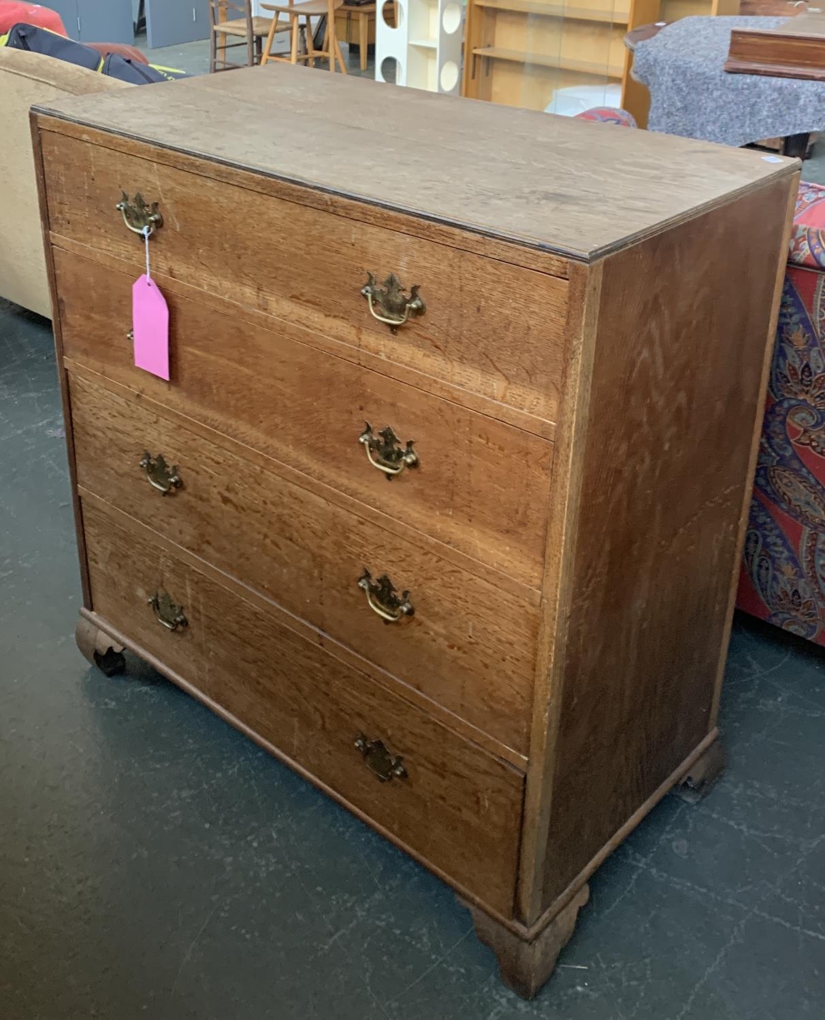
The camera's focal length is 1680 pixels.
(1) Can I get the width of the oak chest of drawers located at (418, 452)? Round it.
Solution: approx. 3 ft
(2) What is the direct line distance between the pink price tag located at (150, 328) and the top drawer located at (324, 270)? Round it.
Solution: approx. 1 ft
